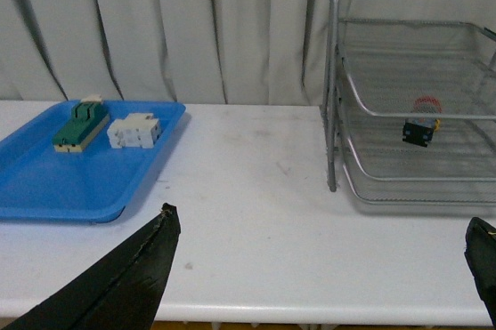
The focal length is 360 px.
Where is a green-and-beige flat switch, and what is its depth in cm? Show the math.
Position in the image: (80, 124)
Edge pixels: (59, 151), (101, 102)
Size in pixels = √((101 − 59)² + (151 − 102)²) = 65 px
Real size ≈ 11.8 cm
Depth = focal length × real size / size in pixels = 360 × 11.8 / 65 = 65.4 cm
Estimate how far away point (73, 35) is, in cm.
66.1
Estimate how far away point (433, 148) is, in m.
0.609
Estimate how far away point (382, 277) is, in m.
0.389
